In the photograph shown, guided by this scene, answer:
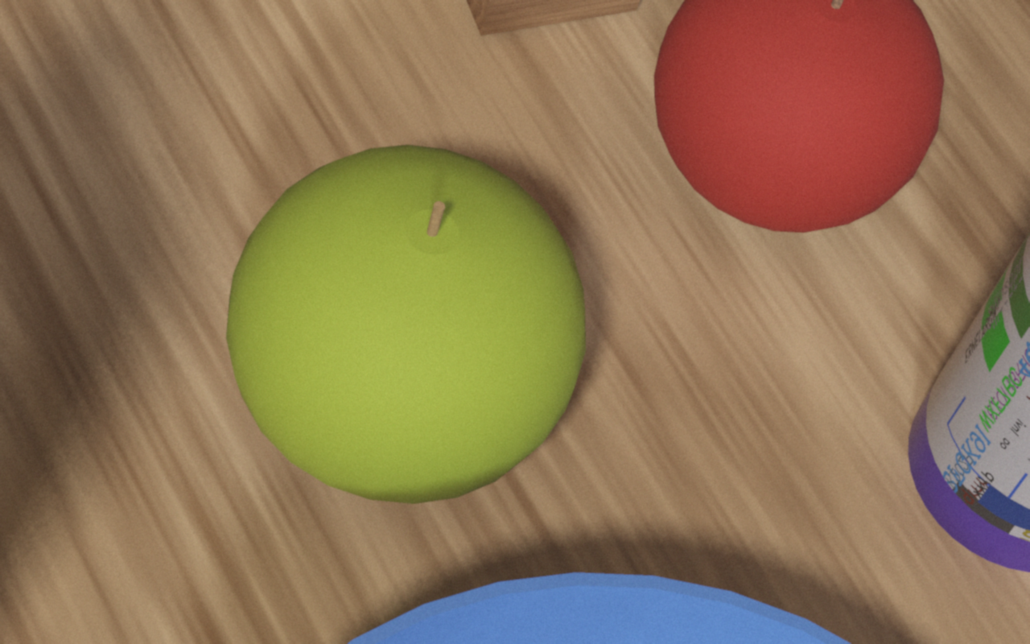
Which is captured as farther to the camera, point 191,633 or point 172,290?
point 172,290

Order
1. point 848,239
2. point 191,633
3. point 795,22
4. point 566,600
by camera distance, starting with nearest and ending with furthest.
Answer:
point 566,600 < point 191,633 < point 795,22 < point 848,239

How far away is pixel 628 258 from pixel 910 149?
0.260 feet

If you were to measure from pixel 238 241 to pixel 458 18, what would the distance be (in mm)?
99

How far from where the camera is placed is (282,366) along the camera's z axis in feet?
1.794

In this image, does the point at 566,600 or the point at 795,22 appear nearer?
the point at 566,600

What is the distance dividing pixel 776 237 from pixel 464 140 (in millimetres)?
87

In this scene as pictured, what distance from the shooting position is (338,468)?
0.556 metres

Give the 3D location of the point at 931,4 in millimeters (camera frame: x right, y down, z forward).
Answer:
(121, -92, 716)

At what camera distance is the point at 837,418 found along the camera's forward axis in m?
0.633

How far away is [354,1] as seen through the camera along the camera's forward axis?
0.677 m

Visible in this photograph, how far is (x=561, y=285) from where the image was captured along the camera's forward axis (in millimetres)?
559

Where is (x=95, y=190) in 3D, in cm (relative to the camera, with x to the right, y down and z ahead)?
(-10.7, -3.4, 62.9)

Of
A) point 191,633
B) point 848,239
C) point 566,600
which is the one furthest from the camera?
point 848,239

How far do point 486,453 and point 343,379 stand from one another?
0.038 meters

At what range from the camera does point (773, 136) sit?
2.005 ft

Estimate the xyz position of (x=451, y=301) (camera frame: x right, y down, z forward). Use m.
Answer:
(-0.014, -0.004, 0.540)

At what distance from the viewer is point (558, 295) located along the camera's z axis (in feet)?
1.828

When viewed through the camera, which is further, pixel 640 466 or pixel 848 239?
pixel 848 239

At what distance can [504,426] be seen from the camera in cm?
55.1

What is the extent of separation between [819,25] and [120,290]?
7.32 inches

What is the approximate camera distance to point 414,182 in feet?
1.820

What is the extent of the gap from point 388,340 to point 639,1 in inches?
7.42
